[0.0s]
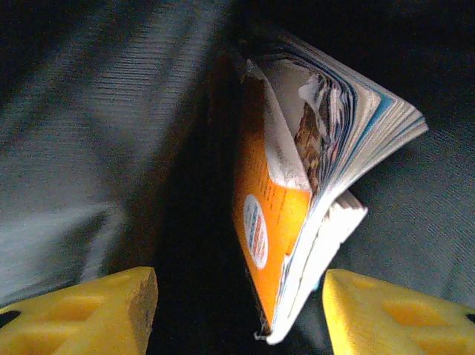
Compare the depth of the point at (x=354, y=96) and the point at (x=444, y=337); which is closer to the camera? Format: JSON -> {"estimate": "point at (x=444, y=337)"}
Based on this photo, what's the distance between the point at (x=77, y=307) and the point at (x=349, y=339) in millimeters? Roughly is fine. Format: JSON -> {"estimate_mm": 69}
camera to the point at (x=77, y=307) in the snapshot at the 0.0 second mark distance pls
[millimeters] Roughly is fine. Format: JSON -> {"estimate_mm": 72}
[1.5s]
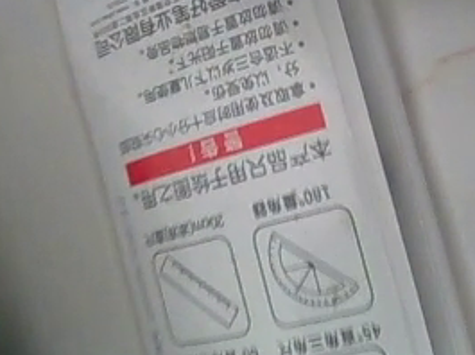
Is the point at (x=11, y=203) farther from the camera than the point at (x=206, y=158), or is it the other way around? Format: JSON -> {"estimate": "point at (x=11, y=203)"}
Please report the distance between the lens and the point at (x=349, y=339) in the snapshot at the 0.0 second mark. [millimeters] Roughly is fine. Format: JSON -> {"estimate_mm": 74}
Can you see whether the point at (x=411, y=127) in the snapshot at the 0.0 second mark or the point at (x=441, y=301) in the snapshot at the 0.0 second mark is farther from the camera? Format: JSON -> {"estimate": "point at (x=411, y=127) in the snapshot at the 0.0 second mark"}
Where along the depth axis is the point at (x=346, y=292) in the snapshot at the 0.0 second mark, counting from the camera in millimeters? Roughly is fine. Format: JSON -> {"estimate_mm": 76}
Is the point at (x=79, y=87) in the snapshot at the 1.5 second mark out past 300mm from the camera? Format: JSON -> {"estimate": false}
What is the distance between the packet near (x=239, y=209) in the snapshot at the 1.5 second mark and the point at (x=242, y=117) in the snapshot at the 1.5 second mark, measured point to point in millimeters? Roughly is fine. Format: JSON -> {"estimate_mm": 23}
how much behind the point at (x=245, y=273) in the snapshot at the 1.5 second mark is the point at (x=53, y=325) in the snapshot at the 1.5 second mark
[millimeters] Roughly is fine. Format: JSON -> {"estimate_mm": 29}
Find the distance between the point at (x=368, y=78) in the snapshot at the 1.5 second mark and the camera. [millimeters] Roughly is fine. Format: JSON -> {"estimate_mm": 158}
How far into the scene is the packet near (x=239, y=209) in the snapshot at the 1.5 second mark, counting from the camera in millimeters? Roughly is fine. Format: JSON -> {"estimate_mm": 174}
